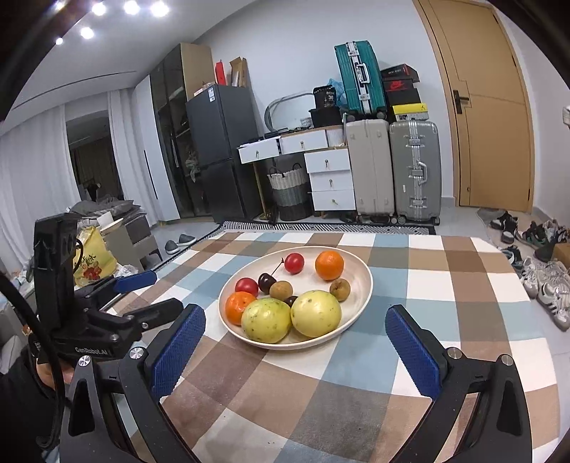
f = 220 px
| measured depth of the white plate | 0.31 m |
| the spot at (267, 282) depth value | 0.34 m |
| Euclidean the spot at (193, 228)–the spot at (201, 185) | 0.59 m |
